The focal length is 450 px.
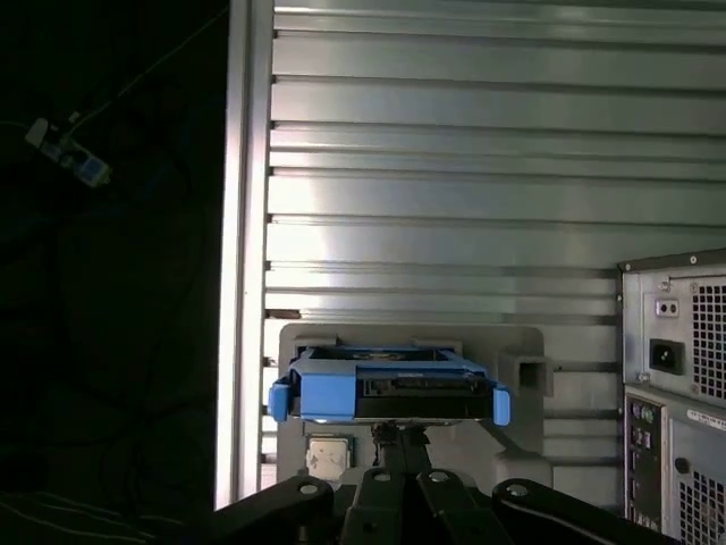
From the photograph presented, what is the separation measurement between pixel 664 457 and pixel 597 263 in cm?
15.4

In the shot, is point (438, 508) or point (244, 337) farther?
point (244, 337)

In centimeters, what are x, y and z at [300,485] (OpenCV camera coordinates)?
(-1.6, 5.1, 11.0)

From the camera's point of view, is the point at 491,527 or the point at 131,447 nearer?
the point at 491,527

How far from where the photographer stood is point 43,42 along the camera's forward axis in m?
1.20

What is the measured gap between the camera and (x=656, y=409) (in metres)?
0.32

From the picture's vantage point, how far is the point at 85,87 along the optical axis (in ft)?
3.92

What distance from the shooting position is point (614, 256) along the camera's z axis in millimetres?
381

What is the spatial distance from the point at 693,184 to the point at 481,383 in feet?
1.03

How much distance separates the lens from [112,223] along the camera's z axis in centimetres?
118.5

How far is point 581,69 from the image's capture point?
38.7cm

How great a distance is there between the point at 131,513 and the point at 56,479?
8.44 inches

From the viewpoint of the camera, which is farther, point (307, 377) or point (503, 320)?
point (503, 320)

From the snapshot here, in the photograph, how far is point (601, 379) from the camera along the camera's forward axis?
1.231ft

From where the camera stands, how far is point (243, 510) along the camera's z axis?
99mm

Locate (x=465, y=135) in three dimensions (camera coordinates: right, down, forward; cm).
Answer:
(8.8, -12.2, 38.3)

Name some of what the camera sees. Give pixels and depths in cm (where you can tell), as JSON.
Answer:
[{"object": "case", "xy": [681, 386], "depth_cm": 32.1}, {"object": "grey holder", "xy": [499, 449]}, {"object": "disk", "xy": [386, 391], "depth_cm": 21.9}]

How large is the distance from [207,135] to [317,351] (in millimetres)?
1074
